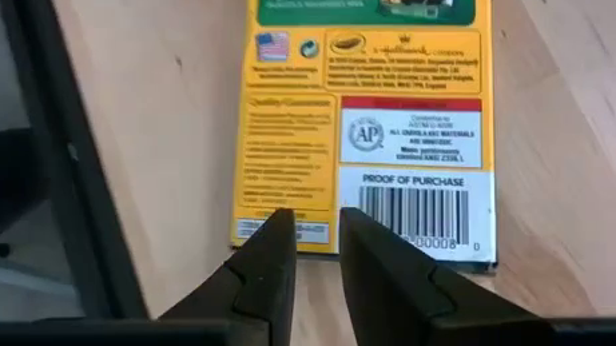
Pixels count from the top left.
Input: How far back from the lens is the spot at pixel (x=159, y=94)?
(A) 3.6 inches
(B) 5.5 inches
Output: B
Input: How far away does the spot at pixel (x=373, y=326) sit from the point where this was shot?
(A) 5.6 inches
(B) 3.3 inches
Output: B
Input: Which is nearer to us in this shot, the spot at pixel (x=107, y=329) or the spot at pixel (x=479, y=230)?
(A) the spot at pixel (x=479, y=230)
(B) the spot at pixel (x=107, y=329)
Output: B
Input: What depth does the camera see the spot at pixel (x=189, y=271) at?
(A) 5.2 inches
(B) 8.7 inches
Output: A
Input: Find the depth of the spot at pixel (x=225, y=239).
(A) 8.1 inches
(B) 5.2 inches
(C) 12.5 inches
Output: B
Input: Depth of the spot at pixel (x=349, y=119) from the viewer?
(A) 5.0 inches
(B) 9.9 inches
Output: A
Input: Kindly provide the distance between the spot at pixel (x=479, y=230) and the spot at pixel (x=225, y=239).
(A) 4.1 inches
(B) 2.9 inches
(C) 5.8 inches
Output: B
